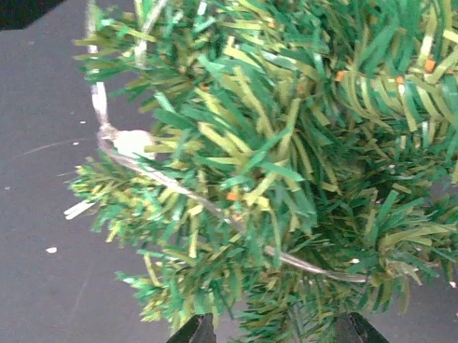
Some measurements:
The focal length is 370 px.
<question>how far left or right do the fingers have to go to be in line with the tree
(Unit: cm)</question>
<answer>right: 2.6</answer>
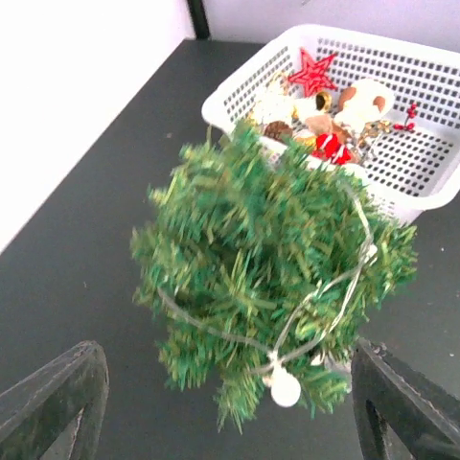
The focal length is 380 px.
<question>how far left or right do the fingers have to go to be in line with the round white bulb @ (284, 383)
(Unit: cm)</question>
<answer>right: 2.8</answer>
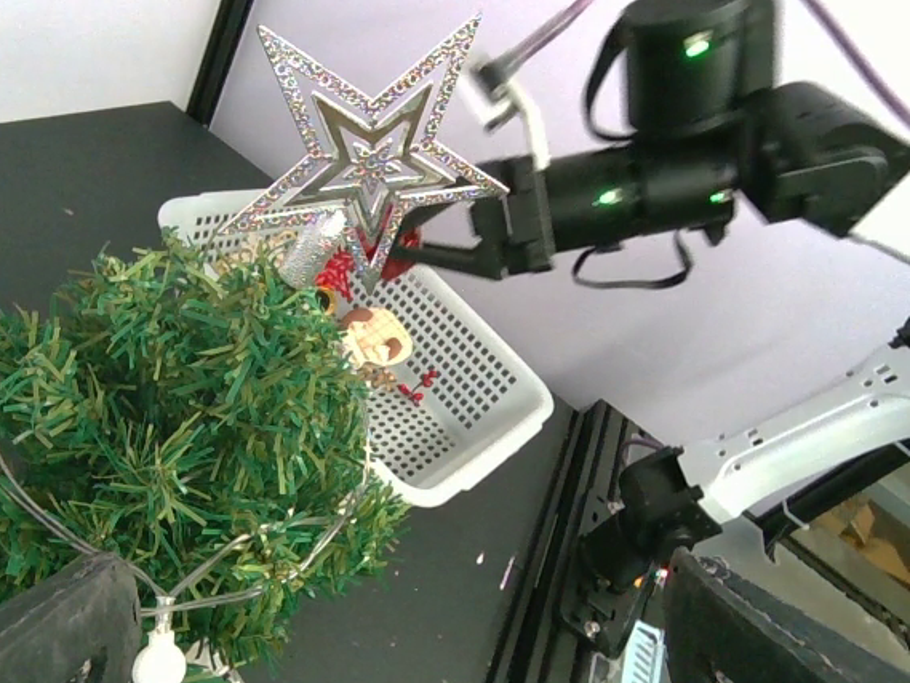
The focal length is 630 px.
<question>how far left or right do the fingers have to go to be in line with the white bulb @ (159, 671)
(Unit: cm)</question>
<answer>left: 7.3</answer>
